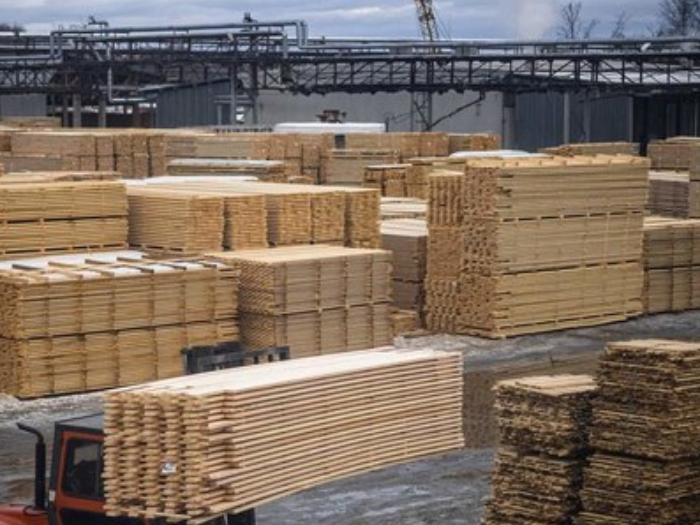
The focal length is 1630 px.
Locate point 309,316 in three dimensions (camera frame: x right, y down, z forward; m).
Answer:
(-0.62, 0.82, 24.96)

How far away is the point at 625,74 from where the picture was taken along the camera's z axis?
54.0 metres

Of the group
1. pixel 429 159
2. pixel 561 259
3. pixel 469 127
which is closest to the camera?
pixel 561 259

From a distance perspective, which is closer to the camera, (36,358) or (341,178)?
(36,358)

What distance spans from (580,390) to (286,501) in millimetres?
3912

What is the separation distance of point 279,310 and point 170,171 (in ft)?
46.0

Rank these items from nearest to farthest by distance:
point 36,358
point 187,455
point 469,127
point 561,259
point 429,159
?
point 187,455, point 36,358, point 561,259, point 429,159, point 469,127

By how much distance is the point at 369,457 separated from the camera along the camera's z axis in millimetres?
12723

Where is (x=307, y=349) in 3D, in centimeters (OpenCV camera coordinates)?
(-65, 134, 2498)

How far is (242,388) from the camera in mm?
11566

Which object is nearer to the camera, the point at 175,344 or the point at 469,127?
the point at 175,344

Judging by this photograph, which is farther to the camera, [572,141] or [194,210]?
[572,141]

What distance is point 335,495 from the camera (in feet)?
58.7

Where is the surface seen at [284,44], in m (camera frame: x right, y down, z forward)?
(-2.04, -6.77, 50.88)

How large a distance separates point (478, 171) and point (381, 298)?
11.0 ft

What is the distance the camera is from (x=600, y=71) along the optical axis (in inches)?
2079

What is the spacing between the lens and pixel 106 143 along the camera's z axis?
39.8m

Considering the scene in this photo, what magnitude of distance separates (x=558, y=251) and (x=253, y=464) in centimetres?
1833

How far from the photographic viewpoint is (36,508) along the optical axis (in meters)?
12.7

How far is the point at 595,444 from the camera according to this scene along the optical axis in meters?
15.2

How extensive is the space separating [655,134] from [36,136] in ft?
85.9

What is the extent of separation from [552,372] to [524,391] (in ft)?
33.7

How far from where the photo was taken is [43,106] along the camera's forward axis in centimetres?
6396
